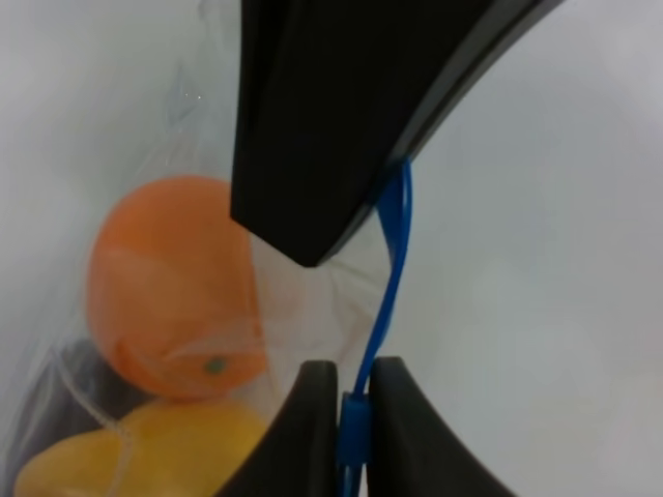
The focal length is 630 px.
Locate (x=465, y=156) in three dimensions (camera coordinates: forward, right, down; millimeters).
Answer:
(241, 52, -34)

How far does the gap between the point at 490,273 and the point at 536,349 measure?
3.1 cm

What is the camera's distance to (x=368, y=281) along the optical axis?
9.68 inches

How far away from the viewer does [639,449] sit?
0.20 metres

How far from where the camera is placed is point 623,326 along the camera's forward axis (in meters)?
0.21

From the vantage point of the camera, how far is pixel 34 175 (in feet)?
1.04

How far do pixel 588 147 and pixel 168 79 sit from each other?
18.8cm

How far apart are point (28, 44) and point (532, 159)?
0.27m

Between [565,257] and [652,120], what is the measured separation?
56mm

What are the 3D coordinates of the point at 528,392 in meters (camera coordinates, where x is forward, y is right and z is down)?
(0.219, 0.069, 0.051)

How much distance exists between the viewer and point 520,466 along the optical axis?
8.49 inches

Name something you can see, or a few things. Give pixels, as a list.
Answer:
- yellow pear (136, 461)
- blue seal strip (395, 283)

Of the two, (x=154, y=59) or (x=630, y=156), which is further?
(x=154, y=59)

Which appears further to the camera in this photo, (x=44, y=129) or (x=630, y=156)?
(x=44, y=129)

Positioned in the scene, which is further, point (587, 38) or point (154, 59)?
point (154, 59)

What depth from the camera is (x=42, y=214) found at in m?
0.31

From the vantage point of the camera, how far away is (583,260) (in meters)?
0.22

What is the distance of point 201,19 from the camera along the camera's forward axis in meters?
0.30
